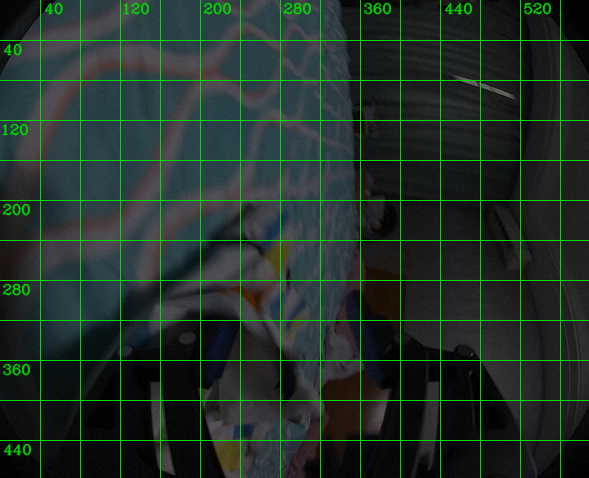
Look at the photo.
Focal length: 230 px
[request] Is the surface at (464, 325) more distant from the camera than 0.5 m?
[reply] yes
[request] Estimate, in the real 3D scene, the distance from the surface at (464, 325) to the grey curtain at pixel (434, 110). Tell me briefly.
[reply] 1.77 m or so.
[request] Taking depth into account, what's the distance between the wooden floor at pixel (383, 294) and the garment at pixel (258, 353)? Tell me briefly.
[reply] 1.50 m or so.
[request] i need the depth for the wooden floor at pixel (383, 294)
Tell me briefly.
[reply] It's 1.44 m away.
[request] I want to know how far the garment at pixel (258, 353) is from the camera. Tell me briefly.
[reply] Estimated at 0.11 m.
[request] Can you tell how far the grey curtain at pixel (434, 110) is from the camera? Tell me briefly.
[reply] The camera is 1.47 m from the grey curtain at pixel (434, 110).
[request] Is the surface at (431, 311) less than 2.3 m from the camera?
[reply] yes
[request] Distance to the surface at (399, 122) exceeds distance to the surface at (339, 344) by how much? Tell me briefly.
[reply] Approximately 0.80 m.
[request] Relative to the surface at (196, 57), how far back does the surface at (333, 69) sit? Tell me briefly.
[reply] It's 0.35 m deeper.
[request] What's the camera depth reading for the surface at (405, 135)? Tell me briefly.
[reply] 1.74 m, roughly.
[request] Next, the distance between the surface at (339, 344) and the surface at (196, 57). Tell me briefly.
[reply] Best guess: 1.00 m.
